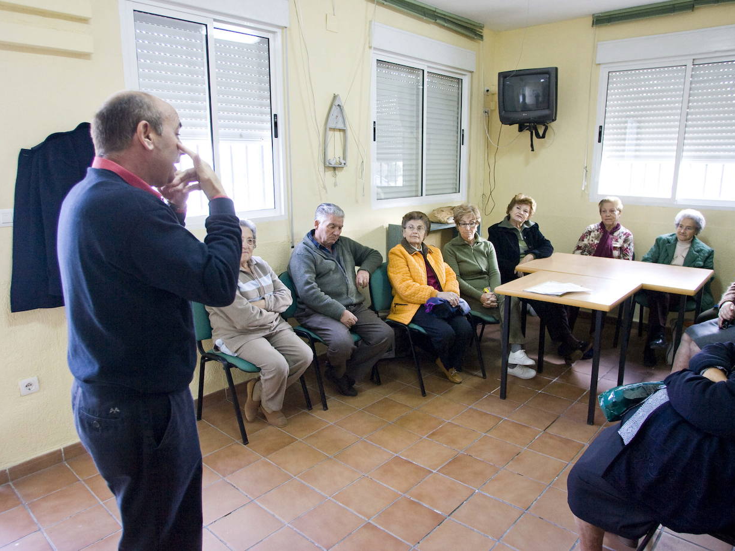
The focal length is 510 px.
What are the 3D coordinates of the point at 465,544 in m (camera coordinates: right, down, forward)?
(0.38, 1.05, 1.99)

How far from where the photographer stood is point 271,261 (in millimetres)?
3438

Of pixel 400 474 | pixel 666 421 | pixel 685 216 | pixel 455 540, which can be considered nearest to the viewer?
pixel 666 421

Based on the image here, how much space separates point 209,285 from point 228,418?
6.98 ft

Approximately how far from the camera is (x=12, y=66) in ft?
7.45

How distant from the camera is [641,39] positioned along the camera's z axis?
434 centimetres

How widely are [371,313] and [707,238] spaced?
2.99 m

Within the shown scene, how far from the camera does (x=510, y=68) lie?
5.17 m

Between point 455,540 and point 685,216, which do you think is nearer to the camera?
point 455,540

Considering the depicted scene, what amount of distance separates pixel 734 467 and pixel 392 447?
160 centimetres

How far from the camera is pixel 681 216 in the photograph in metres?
4.03

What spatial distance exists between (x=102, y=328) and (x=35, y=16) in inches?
75.7

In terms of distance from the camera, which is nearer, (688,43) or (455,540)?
(455,540)

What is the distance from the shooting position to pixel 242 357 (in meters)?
2.84

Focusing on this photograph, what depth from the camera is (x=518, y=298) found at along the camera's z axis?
3.69 meters

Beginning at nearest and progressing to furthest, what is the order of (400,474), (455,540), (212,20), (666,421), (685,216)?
(666,421) → (455,540) → (400,474) → (212,20) → (685,216)

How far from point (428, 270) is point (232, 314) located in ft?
4.87

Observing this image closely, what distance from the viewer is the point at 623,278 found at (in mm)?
3401

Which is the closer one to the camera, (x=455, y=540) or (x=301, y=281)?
(x=455, y=540)

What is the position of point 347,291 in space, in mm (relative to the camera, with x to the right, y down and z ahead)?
(-133, 107, 3447)

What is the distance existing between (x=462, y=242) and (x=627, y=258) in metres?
1.50

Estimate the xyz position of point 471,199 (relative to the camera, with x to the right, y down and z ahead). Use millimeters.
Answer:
(1082, -796, 5342)

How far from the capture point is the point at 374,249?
3.72 m
